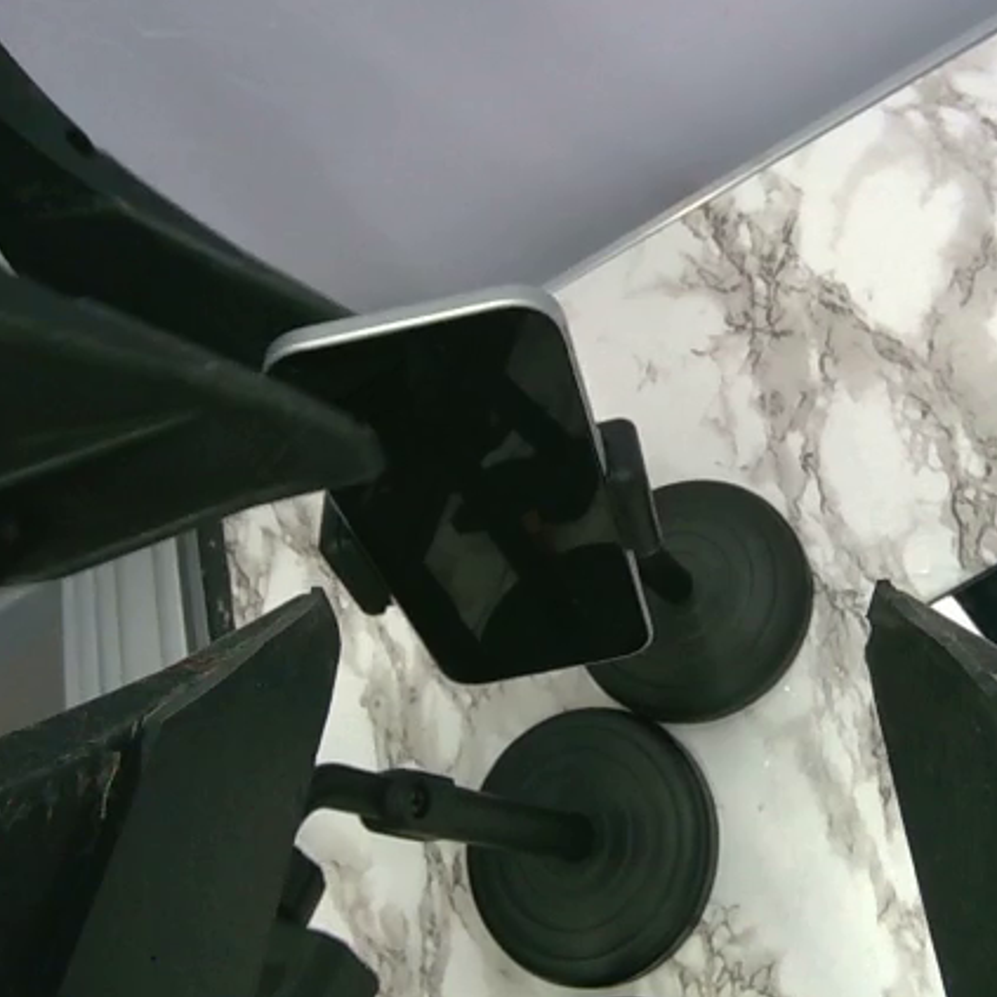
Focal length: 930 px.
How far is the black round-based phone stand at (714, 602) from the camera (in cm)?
41.5
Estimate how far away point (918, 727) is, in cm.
12.2
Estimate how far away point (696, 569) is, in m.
0.41
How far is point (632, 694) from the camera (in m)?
0.41
